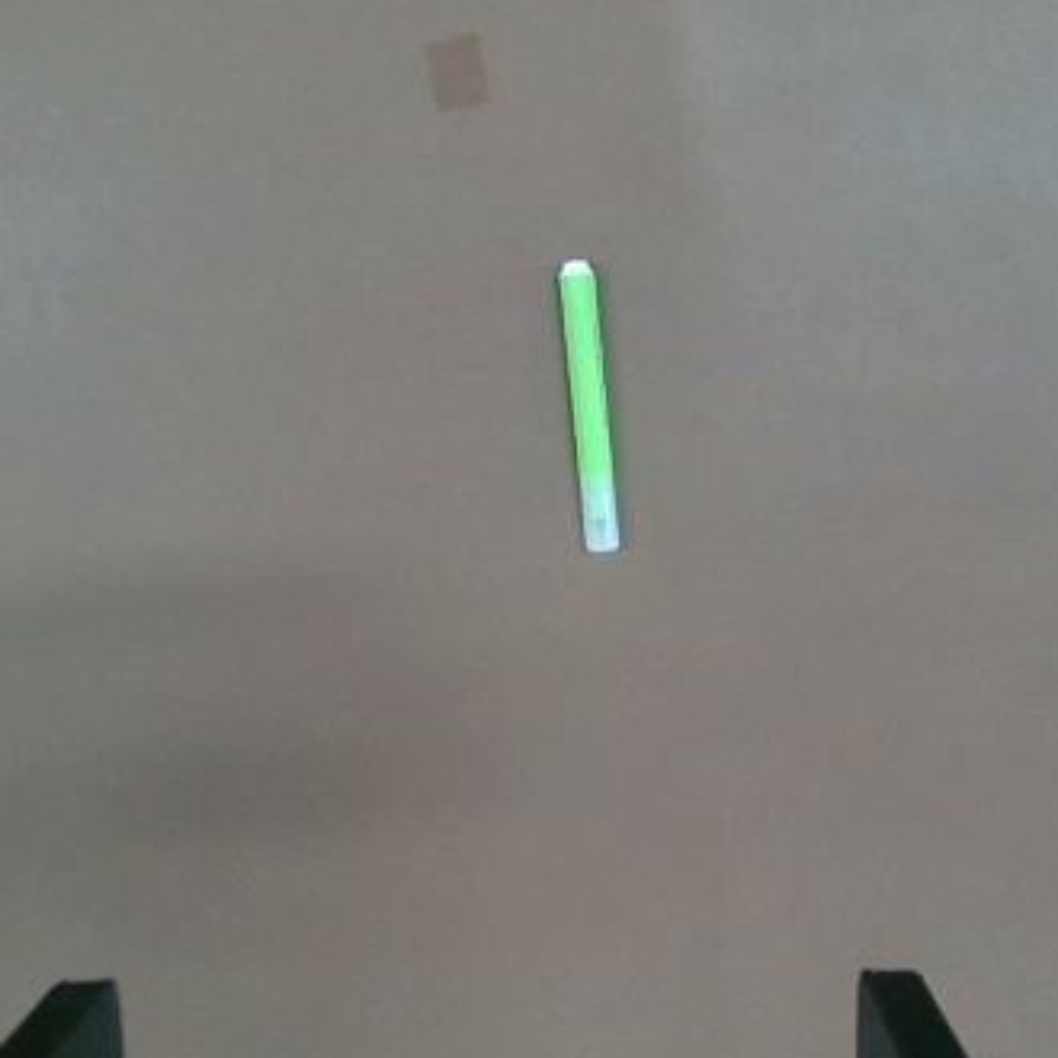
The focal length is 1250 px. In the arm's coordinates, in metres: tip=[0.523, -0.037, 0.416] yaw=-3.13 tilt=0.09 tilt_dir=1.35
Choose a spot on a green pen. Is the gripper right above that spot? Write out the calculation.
Green pen: pixel (575, 280)
Going straight down, the gripper lands at: (572, 497)
Gap right in the image ≈ 0.004 m
Gap up in the image ≈ 0.099 m
Image right, in the arm's axes = (cos(yaw), sin(yaw)) = (cos(-3.13), sin(-3.13)) = (-1.000, -0.012)
Image up, in the arm's axes = (-sin(yaw), cos(yaw)) = (0.012, -1.000)
Move = gap right * image right + gap up * image up = 0.004 * (-1.000, -0.012) + 0.099 * (0.012, -1.000) = (-0.003, -0.099) m
Goal = tip + move = (0.523, -0.037) + (-0.003, -0.099) = (0.520, -0.136) m
Length of the move = sqrt((-0.003)^2 + (-0.099)^2) = 0.099 m
Lined up (within 0.02 m)? 0.099 >= 0.02, so no
